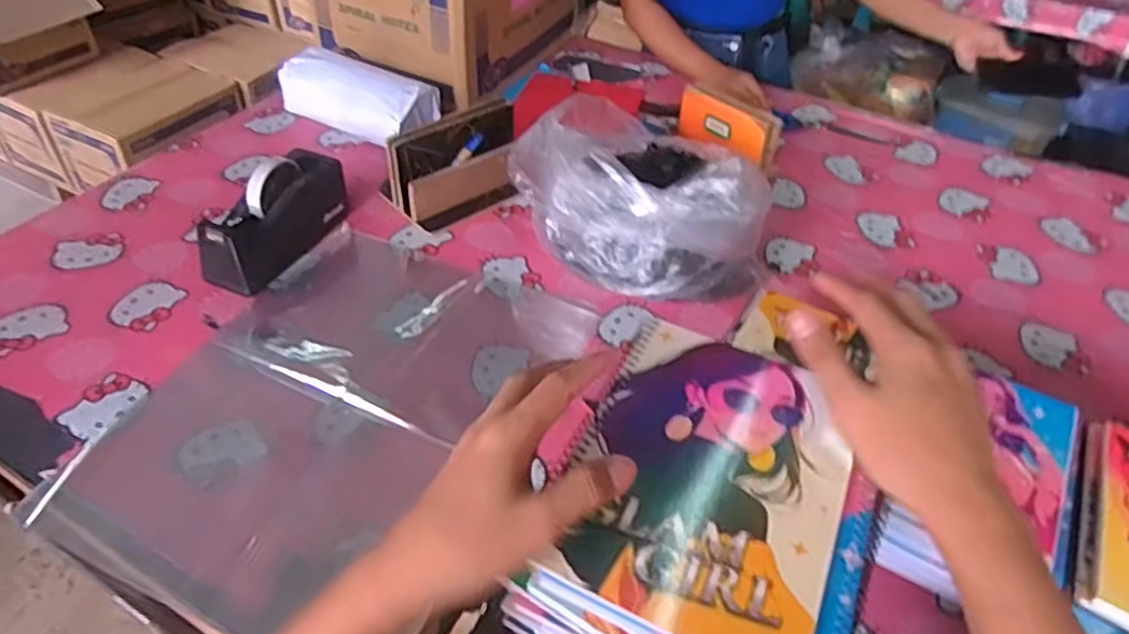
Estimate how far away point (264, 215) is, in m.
0.889
